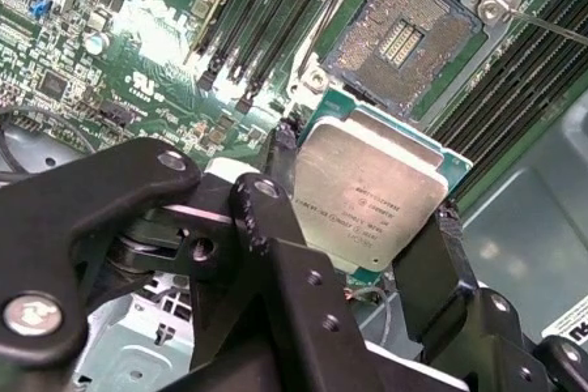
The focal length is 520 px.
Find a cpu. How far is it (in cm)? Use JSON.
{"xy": [365, 205], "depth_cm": 14.7}
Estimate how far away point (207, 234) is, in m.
0.106
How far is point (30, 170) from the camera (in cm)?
29.0
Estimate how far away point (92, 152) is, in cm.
27.8
